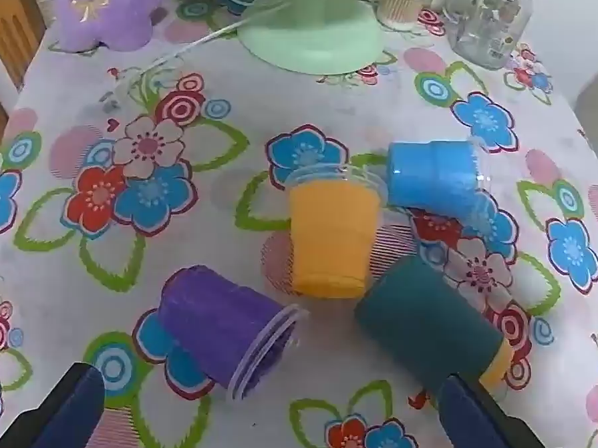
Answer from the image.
* **the purple cup seen at (x=236, y=334) width across:** 5.7cm
* **the blue cup seen at (x=437, y=177) z distance from camera:** 29.8cm
